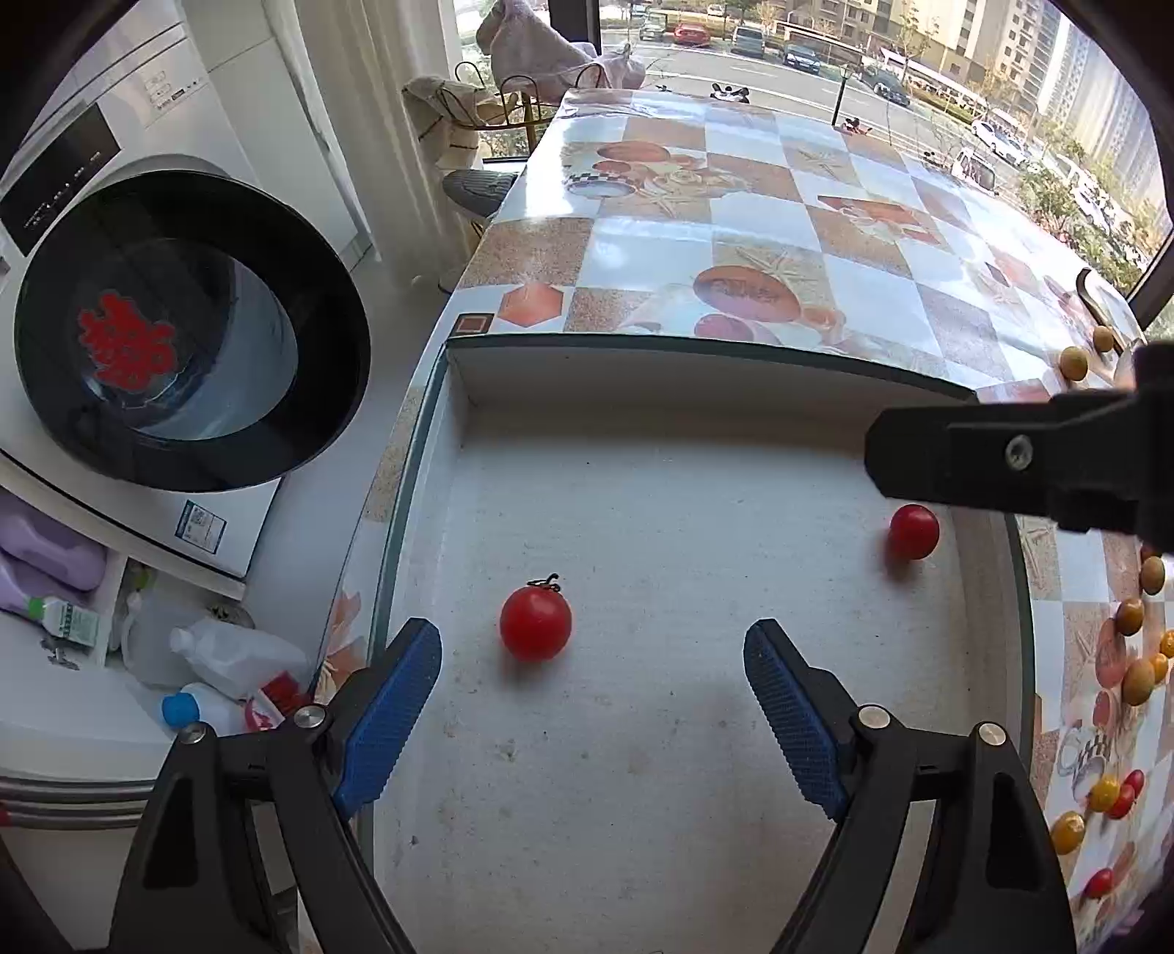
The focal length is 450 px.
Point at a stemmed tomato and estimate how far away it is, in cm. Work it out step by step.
Pixel: (536, 622)
Edge pixels: (523, 586), (547, 660)
Span in the image = √((547 − 523)² + (660 − 586)²) = 78 px
True span ≈ 2.3 cm
Distance from the camera = focal length × true span ÷ span in the image = 450 × 2.3 ÷ 78 = 13.3 cm
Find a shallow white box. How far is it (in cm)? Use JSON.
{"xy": [469, 381], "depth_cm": 15.7}
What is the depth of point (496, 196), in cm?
68.2
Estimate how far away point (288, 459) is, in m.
0.52
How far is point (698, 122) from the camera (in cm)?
27.6
